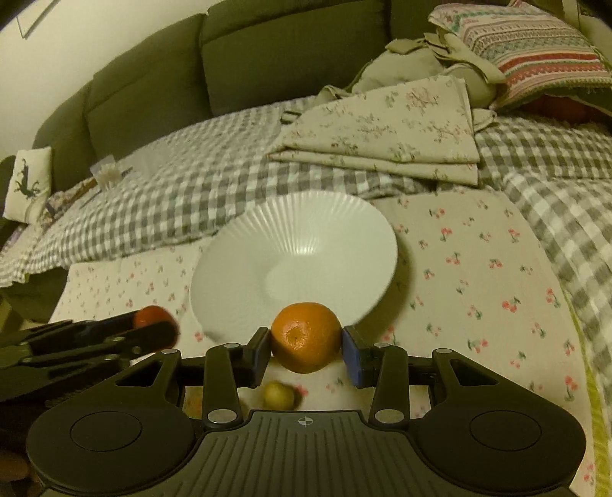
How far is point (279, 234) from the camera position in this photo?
0.339 meters

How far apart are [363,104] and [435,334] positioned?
0.408 m

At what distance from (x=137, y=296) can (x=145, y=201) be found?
0.175 m

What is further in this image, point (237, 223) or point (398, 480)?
point (237, 223)

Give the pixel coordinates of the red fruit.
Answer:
[151, 315]

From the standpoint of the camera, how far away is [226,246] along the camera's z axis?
0.330m

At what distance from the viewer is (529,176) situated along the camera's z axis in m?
0.255

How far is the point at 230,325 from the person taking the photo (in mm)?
254

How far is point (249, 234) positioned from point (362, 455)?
31.4 centimetres

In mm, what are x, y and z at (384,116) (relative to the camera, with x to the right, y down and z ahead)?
(128, -245, 416)

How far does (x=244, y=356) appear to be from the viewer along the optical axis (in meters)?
0.099

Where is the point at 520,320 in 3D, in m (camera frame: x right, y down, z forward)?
(0.178, 0.046, 0.187)

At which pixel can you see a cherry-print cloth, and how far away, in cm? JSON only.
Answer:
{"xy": [477, 275], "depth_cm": 23.3}

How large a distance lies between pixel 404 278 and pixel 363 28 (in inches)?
27.62

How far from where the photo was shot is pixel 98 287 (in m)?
0.414

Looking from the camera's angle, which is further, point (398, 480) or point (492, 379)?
point (492, 379)

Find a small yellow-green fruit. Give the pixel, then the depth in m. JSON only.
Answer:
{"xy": [279, 395], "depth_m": 0.205}

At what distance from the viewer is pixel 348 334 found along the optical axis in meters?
0.118

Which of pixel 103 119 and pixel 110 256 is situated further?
pixel 103 119

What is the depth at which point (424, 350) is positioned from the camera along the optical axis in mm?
215
